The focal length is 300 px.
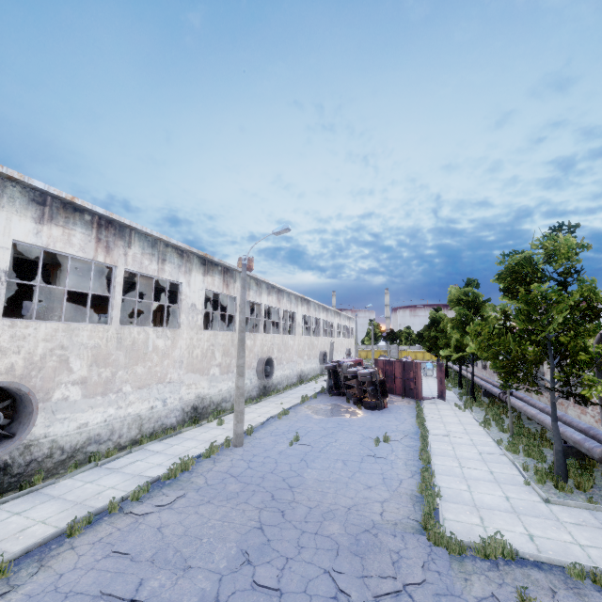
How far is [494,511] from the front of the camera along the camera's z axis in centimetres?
866

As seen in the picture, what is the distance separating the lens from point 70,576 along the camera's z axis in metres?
6.15

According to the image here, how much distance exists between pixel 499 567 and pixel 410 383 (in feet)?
65.8

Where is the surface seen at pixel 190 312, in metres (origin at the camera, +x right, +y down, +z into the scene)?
(-6.47, 0.69, 17.62)

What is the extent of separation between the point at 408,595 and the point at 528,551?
10.6 ft

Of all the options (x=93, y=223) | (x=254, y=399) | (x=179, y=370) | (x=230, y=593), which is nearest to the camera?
(x=230, y=593)

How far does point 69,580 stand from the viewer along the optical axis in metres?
6.04

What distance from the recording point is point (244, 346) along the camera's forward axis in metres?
14.3

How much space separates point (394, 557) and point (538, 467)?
7767 mm

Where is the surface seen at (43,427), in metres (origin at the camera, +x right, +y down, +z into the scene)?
(-8.93, 4.39, 10.45)

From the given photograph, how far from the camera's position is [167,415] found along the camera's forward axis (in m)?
15.7

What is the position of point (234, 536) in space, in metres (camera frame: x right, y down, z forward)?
(-1.64, 5.82, 7.44)

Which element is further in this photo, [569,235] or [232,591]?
[569,235]

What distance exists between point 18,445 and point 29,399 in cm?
165

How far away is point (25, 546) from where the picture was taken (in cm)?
680

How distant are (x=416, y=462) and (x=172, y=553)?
9.30 meters

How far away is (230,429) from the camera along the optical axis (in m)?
16.4

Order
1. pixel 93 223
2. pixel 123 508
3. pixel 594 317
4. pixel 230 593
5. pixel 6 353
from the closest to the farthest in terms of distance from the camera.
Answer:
pixel 230 593, pixel 123 508, pixel 6 353, pixel 594 317, pixel 93 223

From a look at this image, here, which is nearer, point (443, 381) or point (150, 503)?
point (150, 503)

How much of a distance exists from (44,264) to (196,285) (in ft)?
27.7

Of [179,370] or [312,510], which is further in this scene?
[179,370]

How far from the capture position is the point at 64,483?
10062mm

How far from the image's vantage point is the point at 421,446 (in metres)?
13.2
